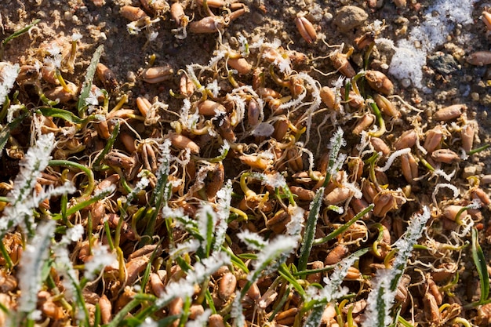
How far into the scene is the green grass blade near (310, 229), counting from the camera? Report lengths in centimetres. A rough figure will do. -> 18 cm
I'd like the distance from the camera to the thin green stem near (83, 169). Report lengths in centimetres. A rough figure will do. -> 18 cm
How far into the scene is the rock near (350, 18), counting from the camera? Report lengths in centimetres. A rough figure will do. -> 20 cm
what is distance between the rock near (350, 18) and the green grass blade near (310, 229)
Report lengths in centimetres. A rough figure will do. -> 5 cm
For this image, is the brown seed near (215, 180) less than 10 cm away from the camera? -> no
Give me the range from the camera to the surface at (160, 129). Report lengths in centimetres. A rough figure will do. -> 19 cm
